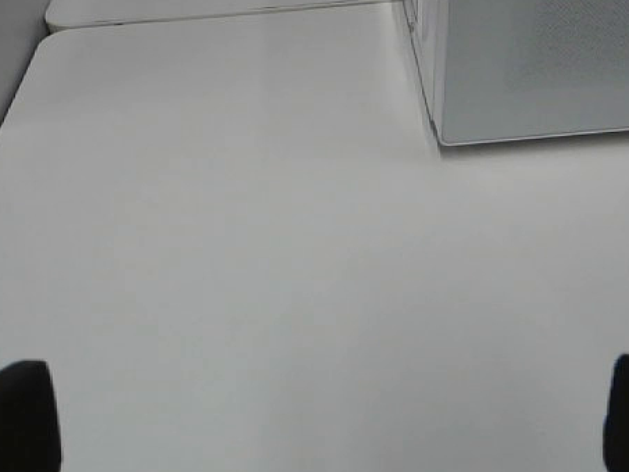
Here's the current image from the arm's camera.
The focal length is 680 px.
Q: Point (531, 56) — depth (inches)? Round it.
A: Roughly 18 in
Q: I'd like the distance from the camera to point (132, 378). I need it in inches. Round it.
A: Roughly 17 in
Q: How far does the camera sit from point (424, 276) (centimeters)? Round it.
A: Roughly 45 cm
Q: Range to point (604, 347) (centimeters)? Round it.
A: Roughly 40 cm
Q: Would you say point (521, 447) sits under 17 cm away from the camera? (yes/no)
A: No
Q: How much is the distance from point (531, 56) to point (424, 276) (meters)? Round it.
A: Roughly 0.16 m
